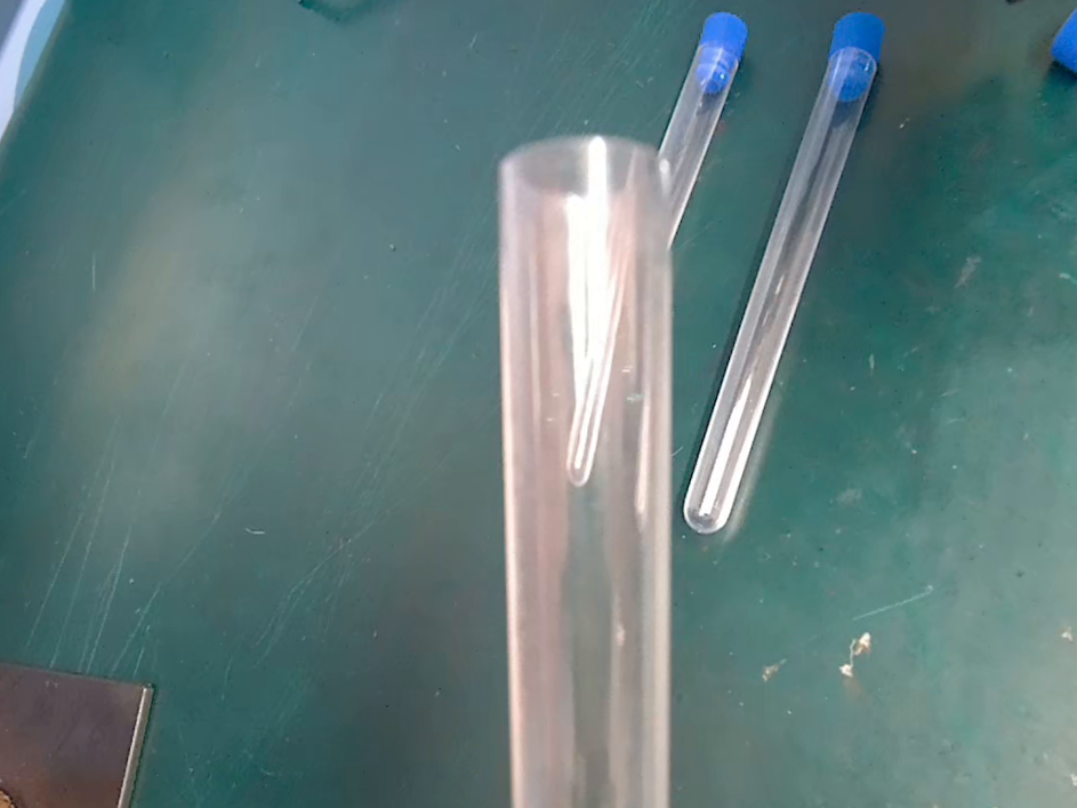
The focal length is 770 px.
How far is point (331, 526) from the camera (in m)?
0.28
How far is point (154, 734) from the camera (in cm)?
28.4
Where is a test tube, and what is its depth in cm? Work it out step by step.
Pixel: (852, 64)
Edge pixels: (701, 531), (867, 13)
Apparent size = sqrt((867 - 701)^2 + (531 - 13)^2) = 544 px
Real size ≈ 16.0 cm
Depth = focal length * real size / apparent size = 770 * 16.0 / 544 = 22.6 cm
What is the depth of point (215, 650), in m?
0.28
